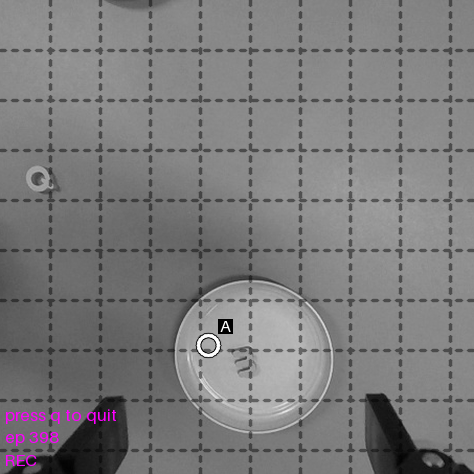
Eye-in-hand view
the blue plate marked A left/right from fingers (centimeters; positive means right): -6.8
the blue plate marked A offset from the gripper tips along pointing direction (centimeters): 34.4
